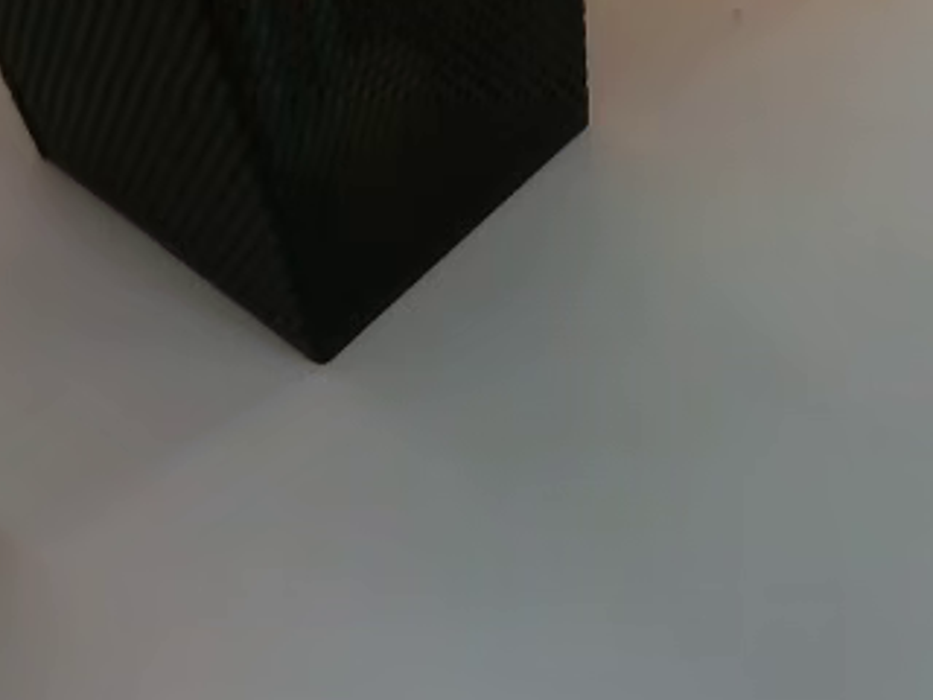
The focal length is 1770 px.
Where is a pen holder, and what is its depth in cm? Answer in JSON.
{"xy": [287, 24], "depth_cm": 23.9}
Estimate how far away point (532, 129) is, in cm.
31.0
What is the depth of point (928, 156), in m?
0.33
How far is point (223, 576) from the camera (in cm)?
28.2
